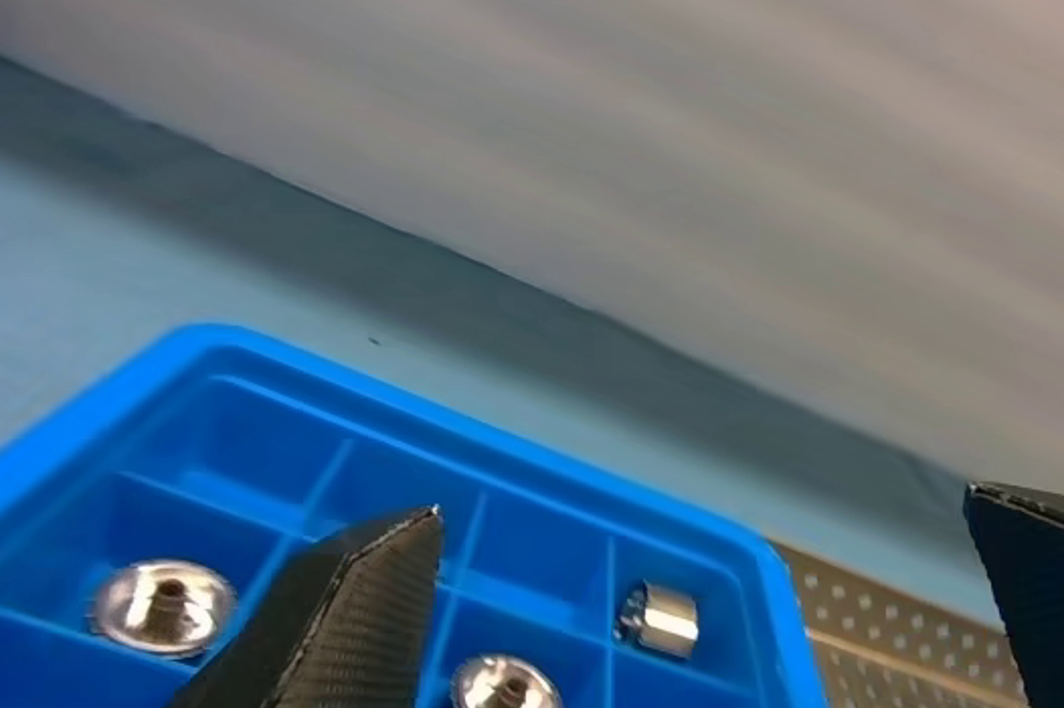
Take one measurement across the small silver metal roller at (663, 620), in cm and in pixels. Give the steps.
Real span ≈ 3.0 cm
Endpoints: (621, 606), (699, 632)
Span in the image = sqrt((699 - 621)^2 + (632 - 606)^2) = 82 px
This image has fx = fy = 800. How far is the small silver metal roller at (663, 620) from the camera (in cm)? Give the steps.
Depth = focal length * real span / span in the image = 800 * 3.0 / 82 = 29.3 cm
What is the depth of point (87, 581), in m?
0.220
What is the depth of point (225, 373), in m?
0.266
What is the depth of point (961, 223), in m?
0.607
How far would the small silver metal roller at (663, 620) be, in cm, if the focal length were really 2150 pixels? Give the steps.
Depth = focal length * real span / span in the image = 2150 * 3.0 / 82 = 78.7 cm
